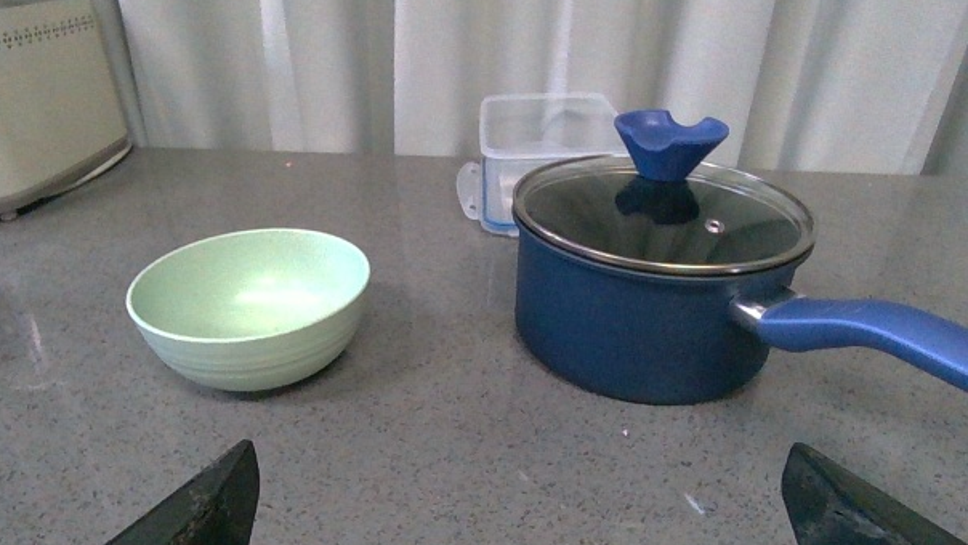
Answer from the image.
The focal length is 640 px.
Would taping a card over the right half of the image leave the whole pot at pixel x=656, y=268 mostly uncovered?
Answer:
No
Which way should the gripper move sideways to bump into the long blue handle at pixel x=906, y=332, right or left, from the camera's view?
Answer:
Right
